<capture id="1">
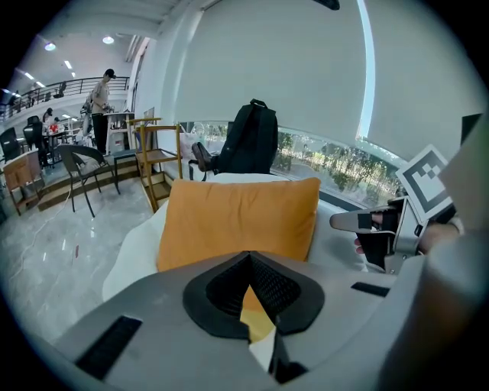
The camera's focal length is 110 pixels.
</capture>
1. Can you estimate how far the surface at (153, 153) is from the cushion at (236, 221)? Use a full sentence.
The cushion at (236, 221) and the surface at (153, 153) sit about 117.5 centimeters from each other.
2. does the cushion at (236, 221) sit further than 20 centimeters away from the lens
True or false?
True
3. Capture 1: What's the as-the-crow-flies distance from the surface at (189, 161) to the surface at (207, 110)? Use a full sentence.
The 3D distance between the surface at (189, 161) and the surface at (207, 110) comes to 46.8 centimeters.
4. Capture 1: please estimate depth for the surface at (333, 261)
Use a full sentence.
Measured from the camera, the surface at (333, 261) is 24.1 centimeters away.
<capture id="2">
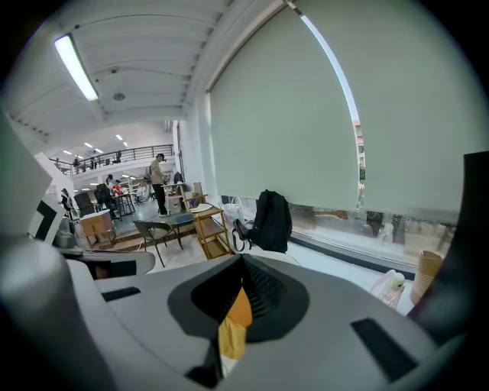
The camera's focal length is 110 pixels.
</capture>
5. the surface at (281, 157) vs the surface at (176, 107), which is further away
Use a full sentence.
Comparing the surface at (176, 107) and the surface at (281, 157), the more distant object is the surface at (176, 107).
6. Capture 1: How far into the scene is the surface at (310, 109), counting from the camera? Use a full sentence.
The range from the camera to the surface at (310, 109) is 49.2 centimeters.
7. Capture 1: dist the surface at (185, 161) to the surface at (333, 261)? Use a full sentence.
The distance from the surface at (185, 161) to the surface at (333, 261) is 108.3 centimeters.
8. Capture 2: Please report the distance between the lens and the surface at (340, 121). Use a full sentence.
Judging by eye, the surface at (340, 121) is 43.5 centimeters from the camera.
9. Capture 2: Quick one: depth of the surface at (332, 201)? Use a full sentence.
The surface at (332, 201) lies at roughly 59.1 centimeters from the camera.
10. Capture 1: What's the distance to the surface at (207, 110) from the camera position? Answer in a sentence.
The distance between the camera and the surface at (207, 110) comes out to 81.7 centimeters.
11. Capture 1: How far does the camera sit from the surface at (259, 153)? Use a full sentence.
The range from the camera to the surface at (259, 153) is 58.4 centimeters.
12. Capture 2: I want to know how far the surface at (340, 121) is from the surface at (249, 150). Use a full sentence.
A string stretched from the surface at (340, 121) to the surface at (249, 150) would measure 77.0 centimeters.
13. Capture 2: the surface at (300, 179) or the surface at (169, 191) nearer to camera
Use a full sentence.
Comparing how far the surface at (300, 179) and the surface at (169, 191) are from the camera, the nearer is the surface at (300, 179).
